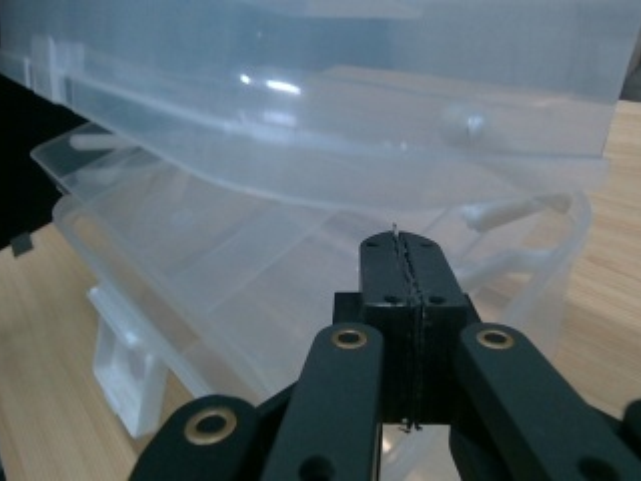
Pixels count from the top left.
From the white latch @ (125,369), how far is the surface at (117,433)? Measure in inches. ~3.2 in
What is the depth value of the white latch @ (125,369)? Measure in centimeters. ~23.9 cm
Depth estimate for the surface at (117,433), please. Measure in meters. ~0.291 m
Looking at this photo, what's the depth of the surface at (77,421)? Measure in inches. ~12.1 in
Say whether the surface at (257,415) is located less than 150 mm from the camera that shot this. Yep
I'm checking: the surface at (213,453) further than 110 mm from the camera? Nope
